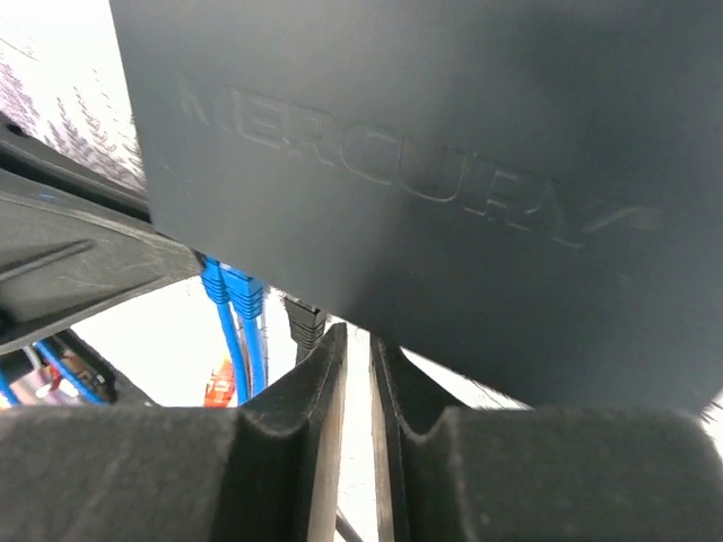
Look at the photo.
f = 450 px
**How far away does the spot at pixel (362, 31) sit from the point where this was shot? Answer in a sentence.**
The z-distance from the camera to the spot at pixel (362, 31) is 3.4in.

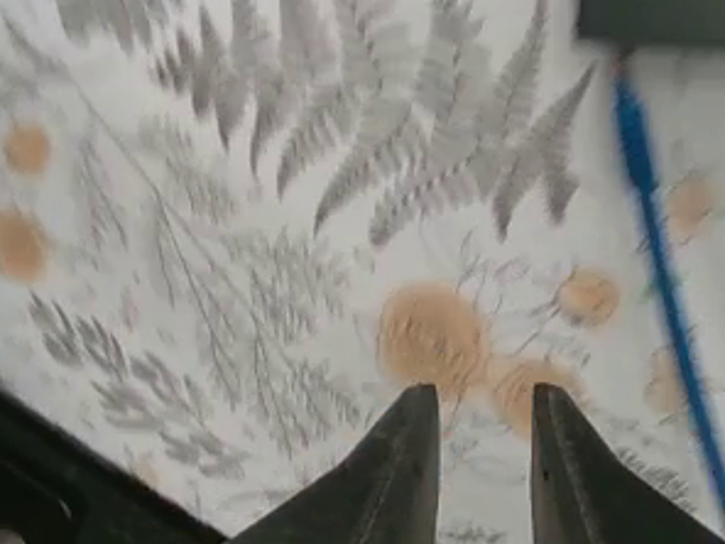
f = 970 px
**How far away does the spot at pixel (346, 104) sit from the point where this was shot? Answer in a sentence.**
The z-distance from the camera to the spot at pixel (346, 104) is 12.6in.

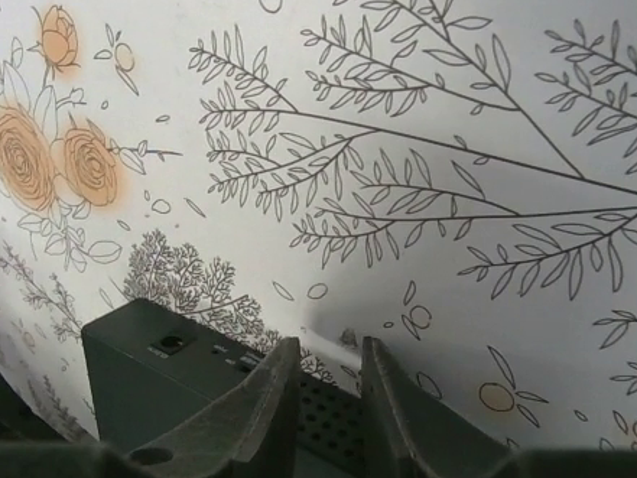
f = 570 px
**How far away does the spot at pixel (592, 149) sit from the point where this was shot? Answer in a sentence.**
The z-distance from the camera to the spot at pixel (592, 149) is 4.1in.

